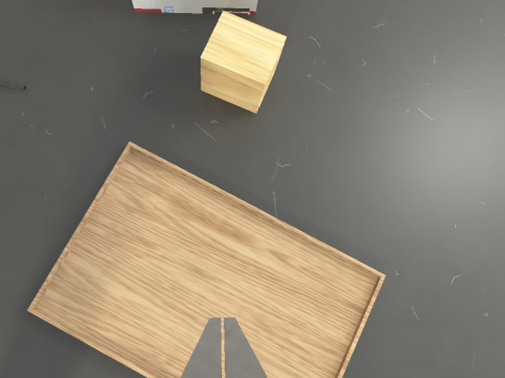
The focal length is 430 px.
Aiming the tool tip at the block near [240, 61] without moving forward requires 18 millimeters right and 94 millimeters up.
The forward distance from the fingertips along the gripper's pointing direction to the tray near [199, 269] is 274 millimeters.
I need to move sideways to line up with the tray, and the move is 20 millimeters left.
